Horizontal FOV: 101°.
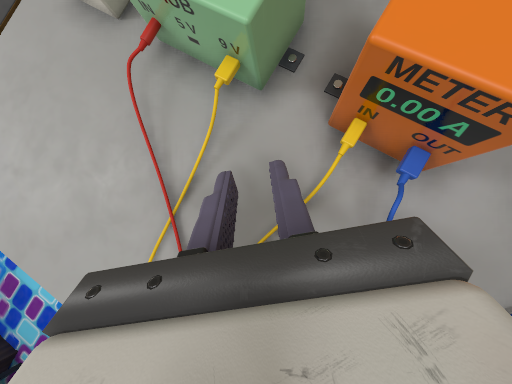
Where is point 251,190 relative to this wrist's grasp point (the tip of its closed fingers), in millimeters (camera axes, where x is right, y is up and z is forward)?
(-3, -9, 90)

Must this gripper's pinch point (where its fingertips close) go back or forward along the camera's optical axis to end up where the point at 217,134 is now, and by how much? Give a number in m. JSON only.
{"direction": "forward", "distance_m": 0.102}

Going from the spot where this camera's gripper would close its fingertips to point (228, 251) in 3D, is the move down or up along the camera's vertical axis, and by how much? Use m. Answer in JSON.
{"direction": "down", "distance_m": 0.029}

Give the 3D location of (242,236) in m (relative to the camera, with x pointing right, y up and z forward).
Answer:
(-0.015, -0.050, 0.238)

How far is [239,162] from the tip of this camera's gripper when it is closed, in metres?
0.099

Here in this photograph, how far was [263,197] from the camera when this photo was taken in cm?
23.9

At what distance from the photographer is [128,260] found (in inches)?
10.04

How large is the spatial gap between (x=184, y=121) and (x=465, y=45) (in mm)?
250

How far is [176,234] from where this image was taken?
0.242m

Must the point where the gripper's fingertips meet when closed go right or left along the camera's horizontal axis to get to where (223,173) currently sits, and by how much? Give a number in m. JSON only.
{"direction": "left", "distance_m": 0.020}

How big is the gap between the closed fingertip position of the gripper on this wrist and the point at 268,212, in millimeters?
92

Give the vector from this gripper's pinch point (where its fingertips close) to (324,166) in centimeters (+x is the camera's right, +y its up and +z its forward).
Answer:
(7.8, 1.8, 8.1)

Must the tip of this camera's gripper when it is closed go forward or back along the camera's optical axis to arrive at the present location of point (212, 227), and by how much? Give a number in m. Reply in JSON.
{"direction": "back", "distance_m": 0.054}

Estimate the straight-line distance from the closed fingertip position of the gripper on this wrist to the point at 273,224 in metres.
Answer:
0.097

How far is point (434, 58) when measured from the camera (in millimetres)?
111

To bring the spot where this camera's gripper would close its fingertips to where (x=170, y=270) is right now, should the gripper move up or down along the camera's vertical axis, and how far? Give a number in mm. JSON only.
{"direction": "down", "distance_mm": 35}

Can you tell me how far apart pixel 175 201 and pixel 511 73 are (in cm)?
27.8

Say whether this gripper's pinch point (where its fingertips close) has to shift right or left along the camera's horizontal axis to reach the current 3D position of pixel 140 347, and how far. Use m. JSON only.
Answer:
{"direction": "left", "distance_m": 0.024}

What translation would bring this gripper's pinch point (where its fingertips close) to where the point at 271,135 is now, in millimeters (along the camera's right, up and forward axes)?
(20, 55, 92)

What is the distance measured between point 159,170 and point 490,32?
0.279 metres
